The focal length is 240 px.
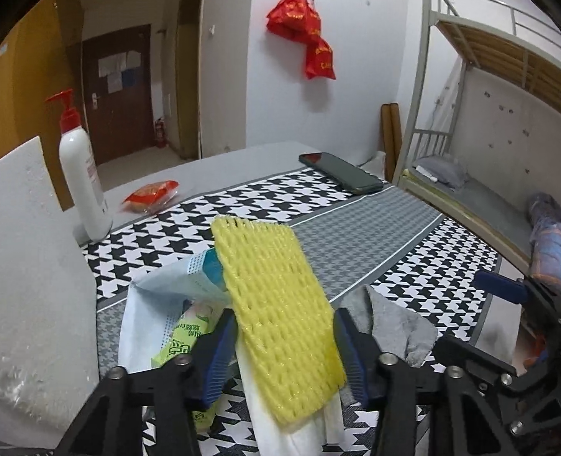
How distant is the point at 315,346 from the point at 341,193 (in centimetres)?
28.1

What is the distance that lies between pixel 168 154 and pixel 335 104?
227.2 cm

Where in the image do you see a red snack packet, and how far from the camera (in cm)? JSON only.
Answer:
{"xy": [151, 195], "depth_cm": 28.6}

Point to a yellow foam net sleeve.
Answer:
(279, 315)

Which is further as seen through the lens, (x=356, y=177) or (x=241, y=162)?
(x=241, y=162)

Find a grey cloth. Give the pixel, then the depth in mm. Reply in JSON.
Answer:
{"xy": [394, 327], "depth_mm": 167}

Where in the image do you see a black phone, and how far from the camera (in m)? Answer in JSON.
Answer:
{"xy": [340, 172], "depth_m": 0.392}

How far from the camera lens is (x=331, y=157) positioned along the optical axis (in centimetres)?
45.5

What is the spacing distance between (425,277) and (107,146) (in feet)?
12.761

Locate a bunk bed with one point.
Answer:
[497,208]

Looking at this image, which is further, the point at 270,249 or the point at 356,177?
the point at 356,177

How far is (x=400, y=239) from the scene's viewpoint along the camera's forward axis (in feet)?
0.880

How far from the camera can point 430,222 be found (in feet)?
1.021

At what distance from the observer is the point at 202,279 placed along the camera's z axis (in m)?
0.121

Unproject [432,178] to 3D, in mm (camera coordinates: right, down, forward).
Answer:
(897, -316, 1182)

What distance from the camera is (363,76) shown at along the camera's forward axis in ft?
4.915

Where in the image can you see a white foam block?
[26, 285]

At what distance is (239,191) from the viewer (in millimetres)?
342

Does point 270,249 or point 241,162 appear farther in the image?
point 241,162

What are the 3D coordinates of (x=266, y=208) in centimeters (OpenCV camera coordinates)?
(-1.9, -2.6, 30.7)

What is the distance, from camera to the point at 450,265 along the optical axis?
233 mm

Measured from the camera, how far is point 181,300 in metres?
0.162

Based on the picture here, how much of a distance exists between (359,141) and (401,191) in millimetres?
1706
